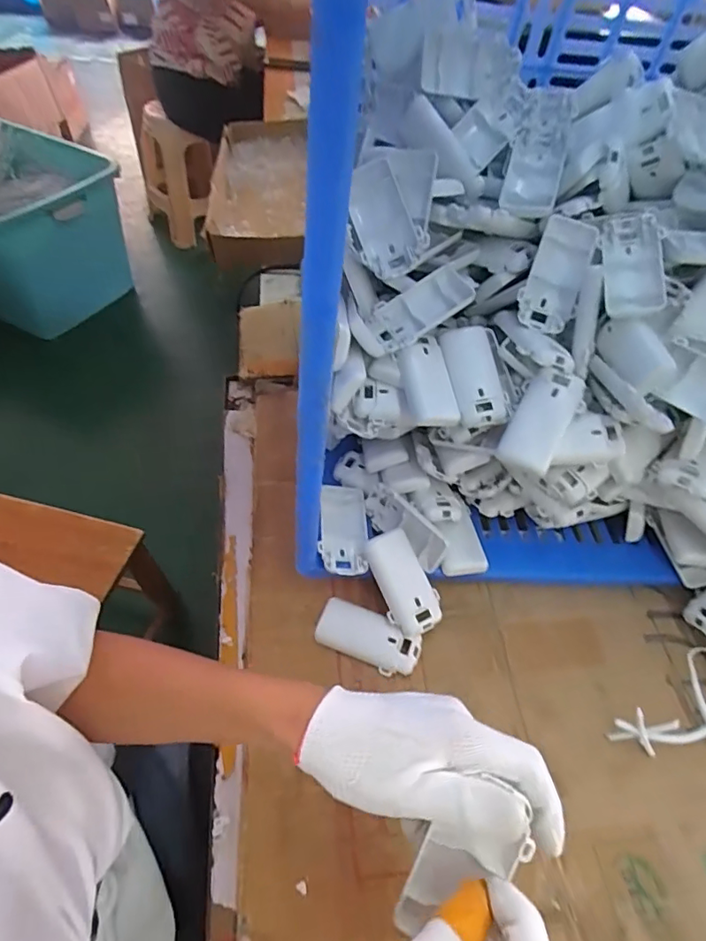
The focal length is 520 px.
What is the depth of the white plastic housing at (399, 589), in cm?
48.4
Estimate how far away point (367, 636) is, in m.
0.47
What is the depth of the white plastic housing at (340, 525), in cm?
51.2
